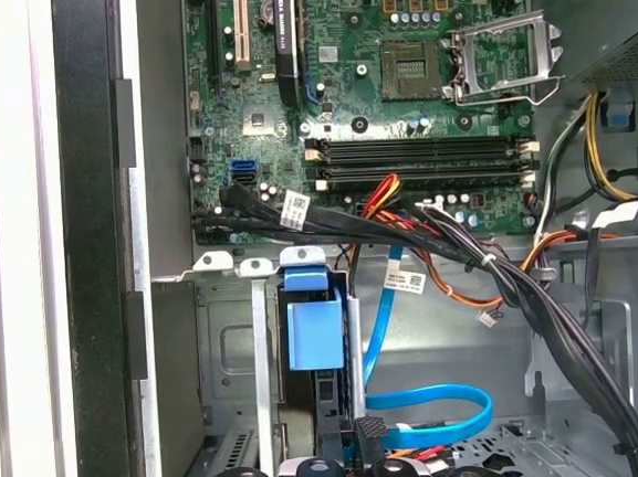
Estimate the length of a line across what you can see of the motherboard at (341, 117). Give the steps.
Real size ≈ 24.3 cm
Edge pixels: (188, 117), (532, 117)
Size in pixels = 532 - 188 = 344 px
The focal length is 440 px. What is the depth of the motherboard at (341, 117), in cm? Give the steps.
Distance = focal length × real size / size in pixels = 440 × 24.3 / 344 = 31.1 cm
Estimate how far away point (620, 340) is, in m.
0.234
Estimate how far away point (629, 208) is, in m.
0.230
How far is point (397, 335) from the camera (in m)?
0.328
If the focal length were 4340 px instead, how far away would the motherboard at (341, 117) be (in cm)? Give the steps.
Distance = focal length × real size / size in pixels = 4340 × 24.3 / 344 = 306.6 cm
